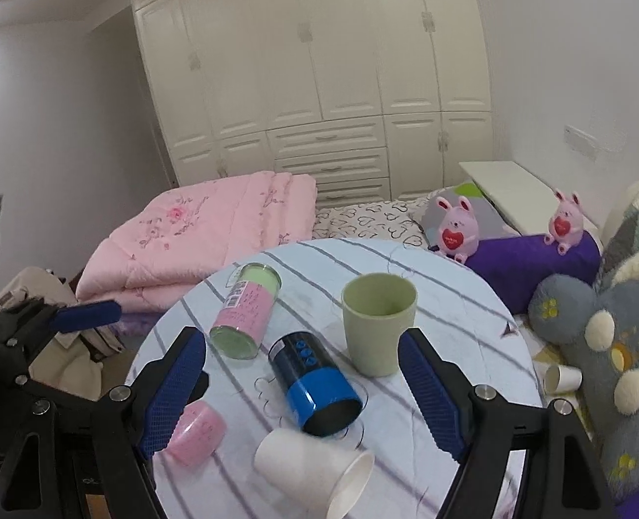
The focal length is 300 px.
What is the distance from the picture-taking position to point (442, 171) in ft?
6.421

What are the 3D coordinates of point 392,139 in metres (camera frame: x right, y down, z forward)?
(0.493, -0.793, 1.882)

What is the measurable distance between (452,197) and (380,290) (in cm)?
111.2

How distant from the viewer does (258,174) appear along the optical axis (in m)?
1.638

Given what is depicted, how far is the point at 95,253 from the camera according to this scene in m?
1.032

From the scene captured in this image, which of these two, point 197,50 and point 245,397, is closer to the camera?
point 245,397

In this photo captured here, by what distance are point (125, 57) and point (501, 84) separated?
3.740 metres

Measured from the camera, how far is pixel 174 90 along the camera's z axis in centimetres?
177.2

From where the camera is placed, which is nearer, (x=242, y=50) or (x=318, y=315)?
(x=318, y=315)

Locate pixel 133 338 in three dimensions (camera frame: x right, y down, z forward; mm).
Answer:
(-783, 343, 1087)

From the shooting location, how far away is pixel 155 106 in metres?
1.842

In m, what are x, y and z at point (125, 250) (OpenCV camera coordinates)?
(-0.758, -0.034, 1.018)

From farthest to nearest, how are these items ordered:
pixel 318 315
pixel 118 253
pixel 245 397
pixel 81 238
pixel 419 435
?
pixel 81 238
pixel 118 253
pixel 318 315
pixel 245 397
pixel 419 435

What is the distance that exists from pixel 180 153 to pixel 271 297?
6.875ft

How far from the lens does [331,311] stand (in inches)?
17.01

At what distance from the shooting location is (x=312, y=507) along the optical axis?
18.4 centimetres

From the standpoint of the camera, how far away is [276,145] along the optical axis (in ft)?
6.516

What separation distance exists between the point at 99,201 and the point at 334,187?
2282 millimetres

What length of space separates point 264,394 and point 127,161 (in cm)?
337.6

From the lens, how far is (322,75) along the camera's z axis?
1.683 metres

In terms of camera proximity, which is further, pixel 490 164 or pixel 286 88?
pixel 286 88

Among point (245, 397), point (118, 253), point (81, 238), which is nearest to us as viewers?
point (245, 397)

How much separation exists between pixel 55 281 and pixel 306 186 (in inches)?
49.32
